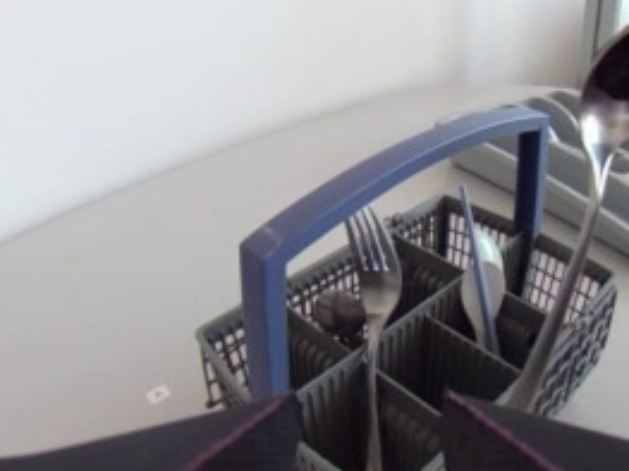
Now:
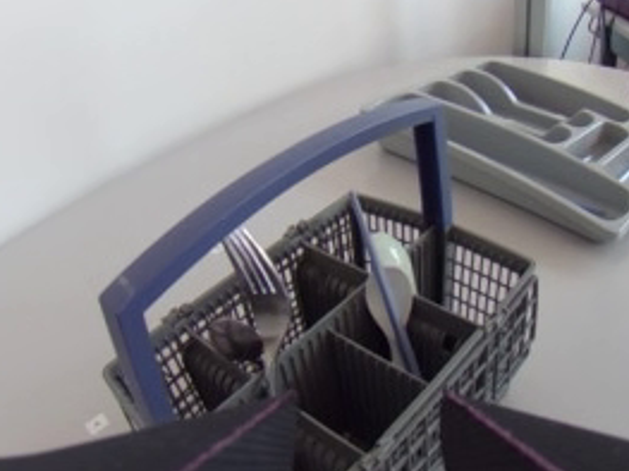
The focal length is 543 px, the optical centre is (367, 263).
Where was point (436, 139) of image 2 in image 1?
[539, 148]
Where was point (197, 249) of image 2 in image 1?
[343, 212]
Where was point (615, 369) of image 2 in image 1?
out of view
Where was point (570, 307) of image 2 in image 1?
[628, 327]
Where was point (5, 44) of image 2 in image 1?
[92, 16]
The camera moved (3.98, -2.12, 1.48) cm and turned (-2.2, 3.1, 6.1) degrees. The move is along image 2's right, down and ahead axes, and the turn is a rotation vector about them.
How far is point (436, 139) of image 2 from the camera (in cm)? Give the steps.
Match in image 1: (539, 148)
Lens distortion: too large to triangulate
Estimated depth ≈ 30.0 cm
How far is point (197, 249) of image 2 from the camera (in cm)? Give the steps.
Match in image 1: (343, 212)
Lens distortion: too large to triangulate
Estimated depth ≈ 19.4 cm
